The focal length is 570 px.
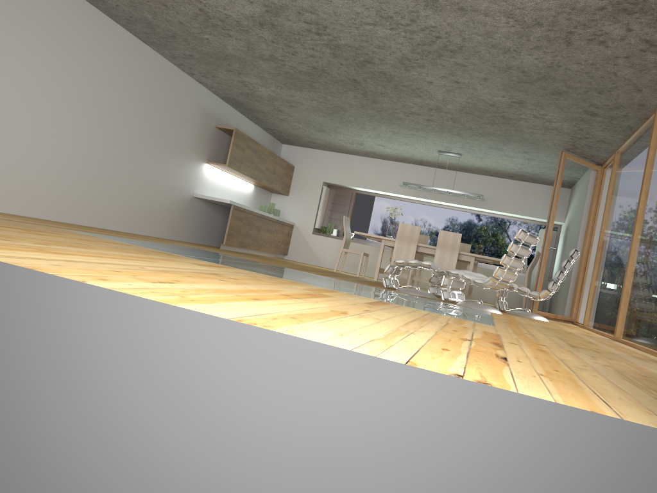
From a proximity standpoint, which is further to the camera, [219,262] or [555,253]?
[555,253]

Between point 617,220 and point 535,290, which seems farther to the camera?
point 535,290

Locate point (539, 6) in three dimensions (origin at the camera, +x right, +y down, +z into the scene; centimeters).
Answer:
(162, -171, 436)

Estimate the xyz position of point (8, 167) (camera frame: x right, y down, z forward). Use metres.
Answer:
(-3.20, -0.62, 5.70)

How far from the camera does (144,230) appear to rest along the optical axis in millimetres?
8125

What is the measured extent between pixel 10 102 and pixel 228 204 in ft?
13.7

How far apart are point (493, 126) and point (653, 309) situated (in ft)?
12.0

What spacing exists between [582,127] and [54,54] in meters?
6.15

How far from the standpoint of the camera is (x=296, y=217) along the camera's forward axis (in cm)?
1222

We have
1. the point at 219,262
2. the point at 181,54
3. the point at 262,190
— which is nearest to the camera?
the point at 219,262

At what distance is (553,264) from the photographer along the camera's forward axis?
8.25m

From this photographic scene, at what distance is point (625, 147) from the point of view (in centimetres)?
728

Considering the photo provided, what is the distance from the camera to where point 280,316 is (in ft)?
6.53

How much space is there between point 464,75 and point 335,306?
162 inches

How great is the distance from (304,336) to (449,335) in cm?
116

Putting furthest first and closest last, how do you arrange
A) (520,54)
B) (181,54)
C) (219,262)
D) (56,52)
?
(181,54), (56,52), (520,54), (219,262)

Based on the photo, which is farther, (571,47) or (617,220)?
(617,220)

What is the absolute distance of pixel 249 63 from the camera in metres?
7.29

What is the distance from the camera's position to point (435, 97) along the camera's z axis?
7074mm

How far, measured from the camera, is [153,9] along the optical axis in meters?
6.12

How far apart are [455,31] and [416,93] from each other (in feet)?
6.46

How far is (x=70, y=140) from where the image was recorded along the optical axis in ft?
21.1

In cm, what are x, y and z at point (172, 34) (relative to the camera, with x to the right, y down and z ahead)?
(-185, -232, 677)
